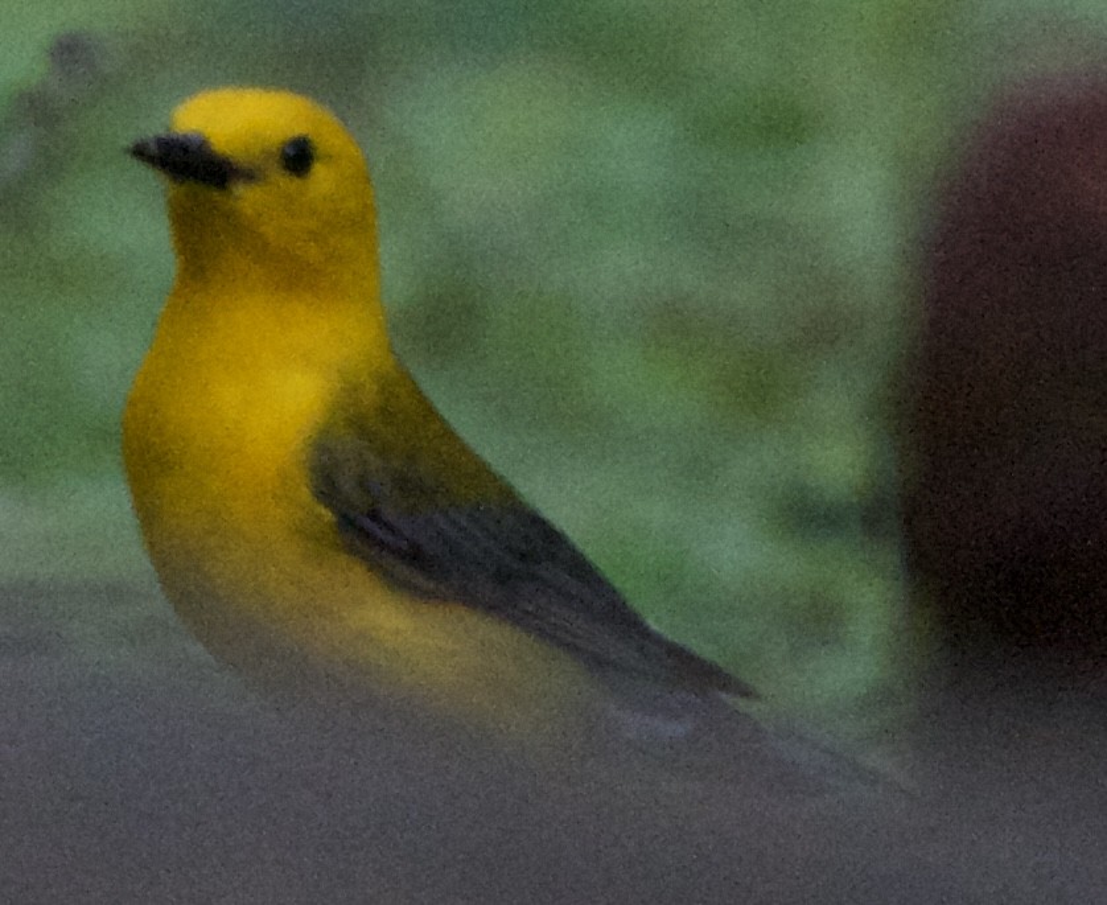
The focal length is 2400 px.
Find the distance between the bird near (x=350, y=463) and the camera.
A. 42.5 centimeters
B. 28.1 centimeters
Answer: B
